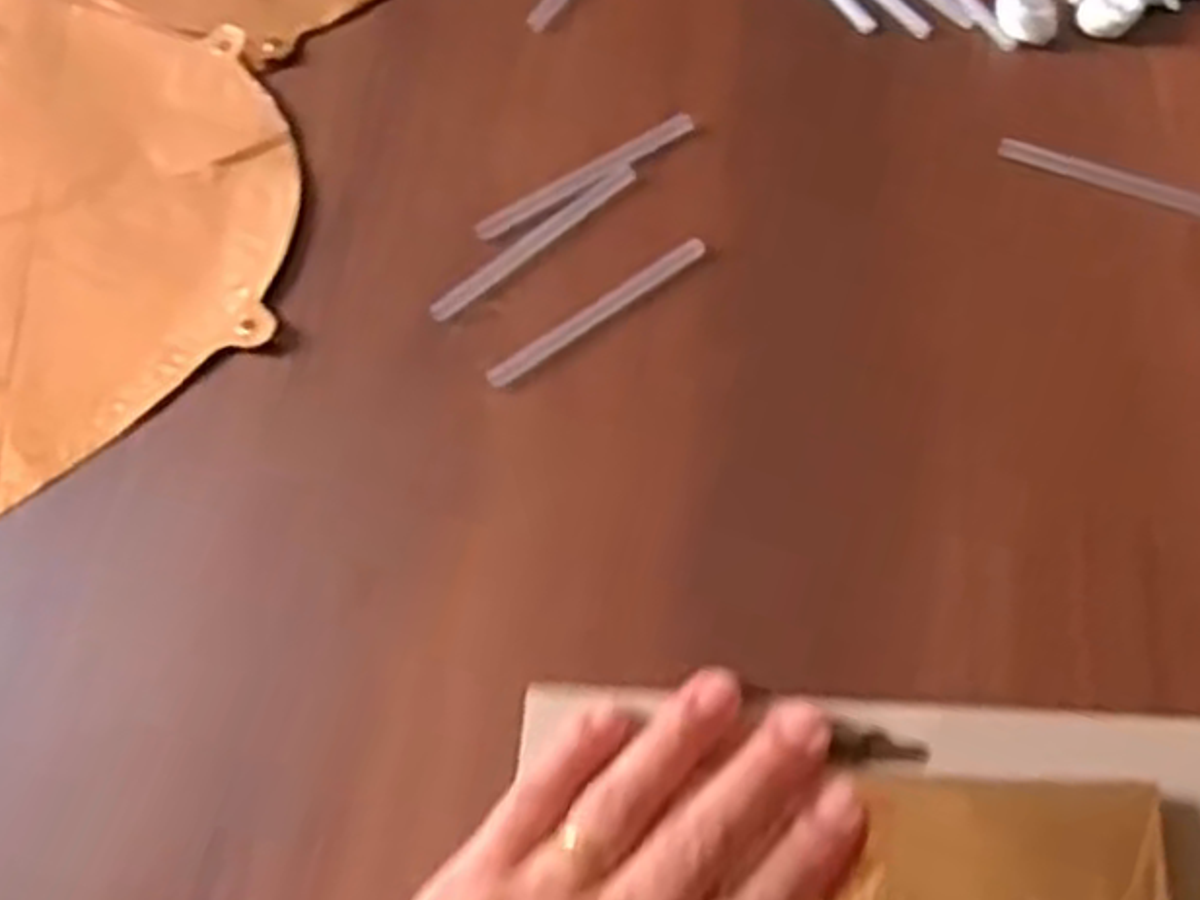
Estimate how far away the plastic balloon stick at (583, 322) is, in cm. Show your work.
Edges: (489, 386), (705, 244)
True span: about 8.1 cm
Apparent span = sqrt((705 - 489)^2 + (386 - 244)^2) = 258 px
Focal length: about 1310 px
Depth = focal length * true span / apparent span = 1310 * 8.1 / 258 = 41.1 cm
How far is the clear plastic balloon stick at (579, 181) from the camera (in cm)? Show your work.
Edges: (475, 237), (692, 119)
True span: about 8.1 cm
Apparent span = sqrt((692 - 475)^2 + (237 - 119)^2) = 247 px
Depth = focal length * true span / apparent span = 1310 * 8.1 / 247 = 43.0 cm
